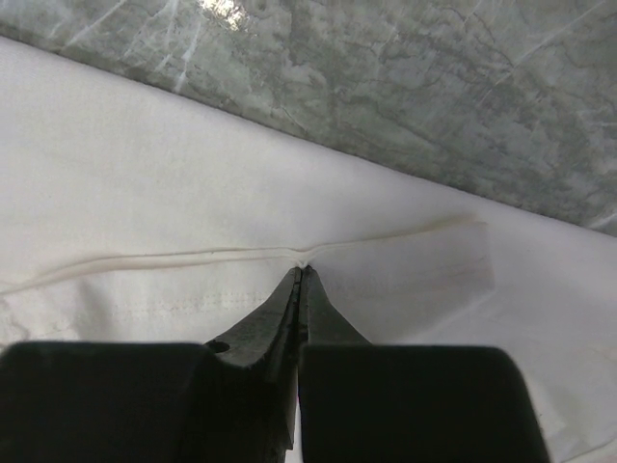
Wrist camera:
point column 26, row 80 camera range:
11.6 centimeters
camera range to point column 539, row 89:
13.0 centimeters
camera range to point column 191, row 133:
12.6 centimeters
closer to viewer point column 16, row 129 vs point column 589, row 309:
point column 16, row 129
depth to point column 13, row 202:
13.4 centimeters
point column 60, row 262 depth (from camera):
14.5 centimeters
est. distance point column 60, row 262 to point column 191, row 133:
7.5 centimeters
